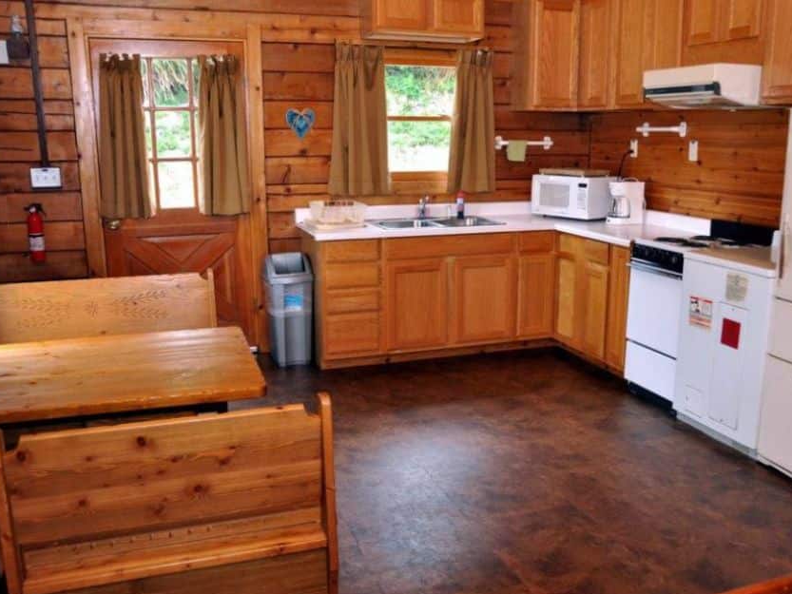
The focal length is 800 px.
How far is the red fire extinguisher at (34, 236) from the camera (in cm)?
455.1
